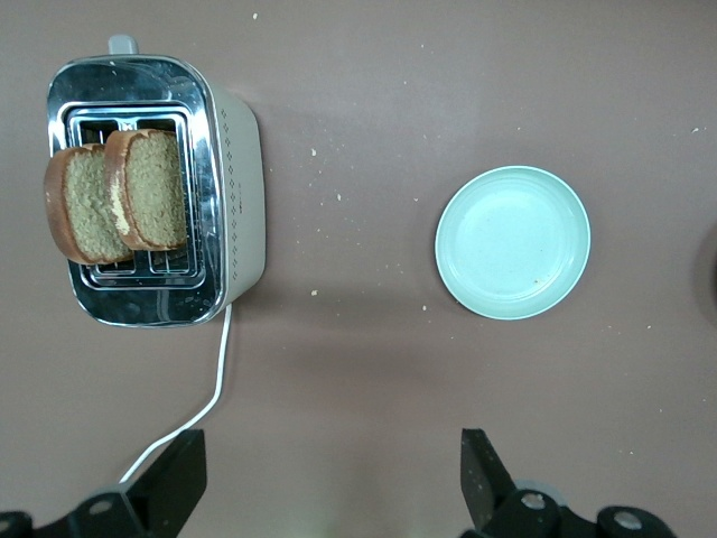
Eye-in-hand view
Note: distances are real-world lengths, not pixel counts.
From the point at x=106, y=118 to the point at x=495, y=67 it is 43.5 centimeters.
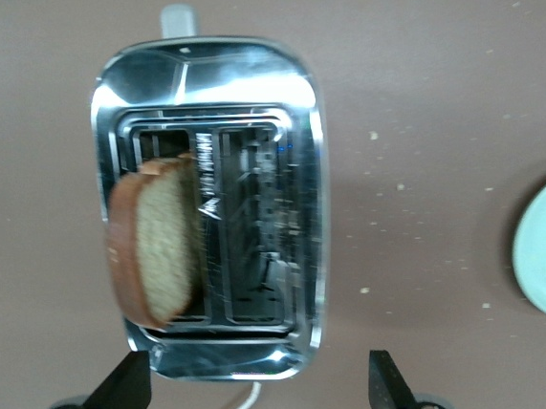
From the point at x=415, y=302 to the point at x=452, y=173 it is 16.2 centimeters.
